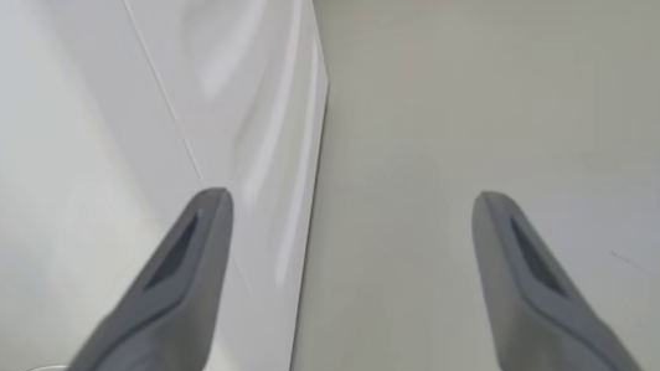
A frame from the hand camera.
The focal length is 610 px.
Please compare the spot at (371, 77) and the spot at (560, 114) and say which is nearer to the camera. The spot at (560, 114).
closest to cam between the spot at (305, 176) and the spot at (642, 263)? The spot at (642, 263).
Guess how far the spot at (144, 127) is from the lens. 263 millimetres.
I want to know how far the spot at (336, 220) is from the camera. 586 millimetres.
What's the 3D distance the spot at (305, 176) to the spot at (271, 370)? 201 millimetres.
How much distance separates the camera from the spot at (271, 370)? 430 millimetres.
Distance between the spot at (642, 263) and the spot at (144, 127) please 413 millimetres.
